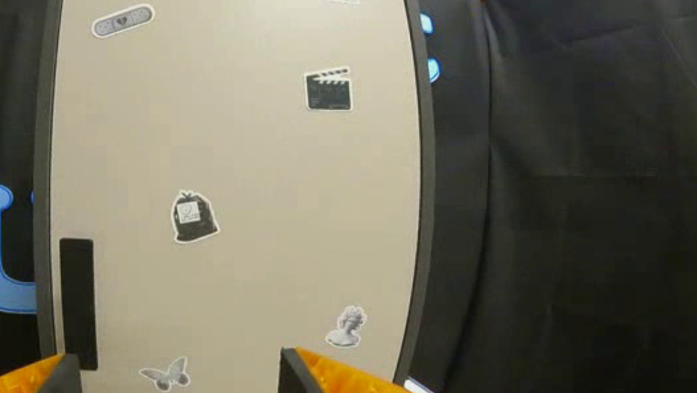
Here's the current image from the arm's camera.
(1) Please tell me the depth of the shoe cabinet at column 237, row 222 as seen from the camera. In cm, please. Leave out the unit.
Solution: 36.9
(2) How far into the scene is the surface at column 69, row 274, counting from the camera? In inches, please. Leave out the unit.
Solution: 12.8
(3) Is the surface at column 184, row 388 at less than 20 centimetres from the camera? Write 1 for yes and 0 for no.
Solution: 0
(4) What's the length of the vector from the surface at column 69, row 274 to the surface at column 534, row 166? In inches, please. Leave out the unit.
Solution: 40.8
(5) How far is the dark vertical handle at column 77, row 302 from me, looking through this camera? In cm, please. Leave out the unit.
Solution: 32.7
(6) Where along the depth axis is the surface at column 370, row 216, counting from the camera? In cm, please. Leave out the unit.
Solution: 40.8
